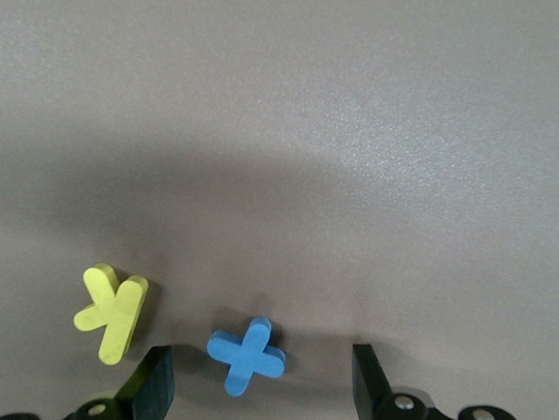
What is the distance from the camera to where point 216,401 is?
0.512ft

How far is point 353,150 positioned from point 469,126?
44 millimetres

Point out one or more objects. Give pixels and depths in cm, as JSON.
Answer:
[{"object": "yellow letter", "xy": [112, 315], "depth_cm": 14.4}]

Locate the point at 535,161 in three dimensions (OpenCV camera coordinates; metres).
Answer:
(0.096, -0.018, 0.146)

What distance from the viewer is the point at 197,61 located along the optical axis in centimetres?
14.2

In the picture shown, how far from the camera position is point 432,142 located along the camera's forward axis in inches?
5.73

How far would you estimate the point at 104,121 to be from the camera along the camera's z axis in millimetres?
145

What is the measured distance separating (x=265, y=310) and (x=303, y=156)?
0.060 meters

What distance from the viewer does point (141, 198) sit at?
0.148 meters

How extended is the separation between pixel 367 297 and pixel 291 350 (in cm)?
3.6

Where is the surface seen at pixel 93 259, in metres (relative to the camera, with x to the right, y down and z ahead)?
(-0.070, 0.019, 0.150)

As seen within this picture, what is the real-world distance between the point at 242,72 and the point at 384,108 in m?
0.052

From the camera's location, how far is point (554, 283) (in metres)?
0.151

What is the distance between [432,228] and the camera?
0.149 meters

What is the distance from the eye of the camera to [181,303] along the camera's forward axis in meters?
0.152
